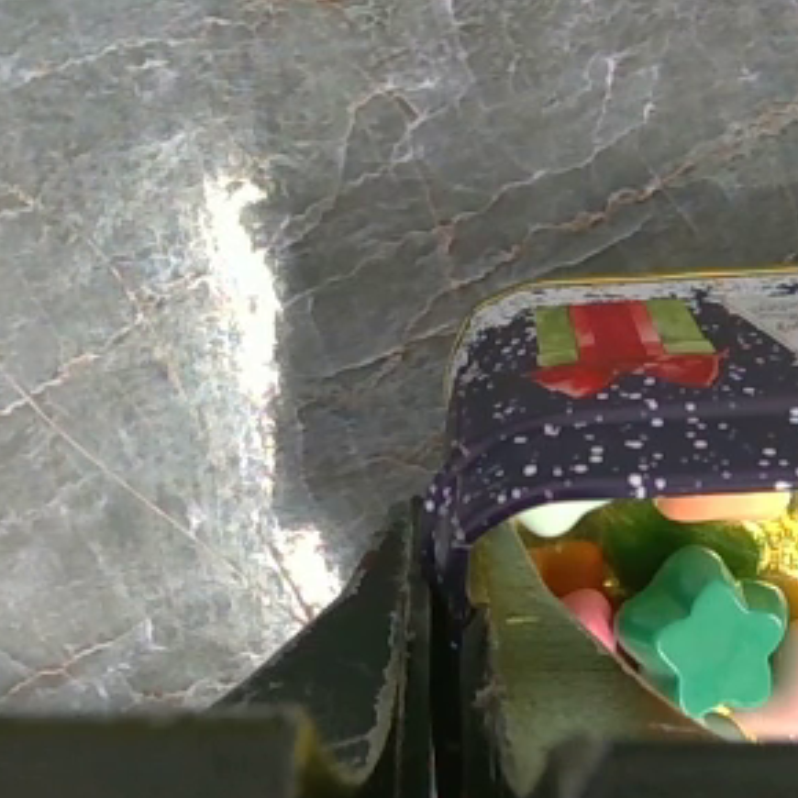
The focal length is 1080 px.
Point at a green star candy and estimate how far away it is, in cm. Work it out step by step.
Pixel: (703, 628)
Opposite edges: (653, 578), (769, 687)
Apparent size = sqrt((769 - 653)**2 + (687 - 578)**2) = 159 px
True size ~ 2.3 cm
Distance from the camera = focal length * true size / apparent size = 1080 * 2.3 / 159 = 15.6 cm
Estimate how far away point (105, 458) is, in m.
0.169
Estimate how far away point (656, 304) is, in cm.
13.8
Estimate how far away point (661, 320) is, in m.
0.132
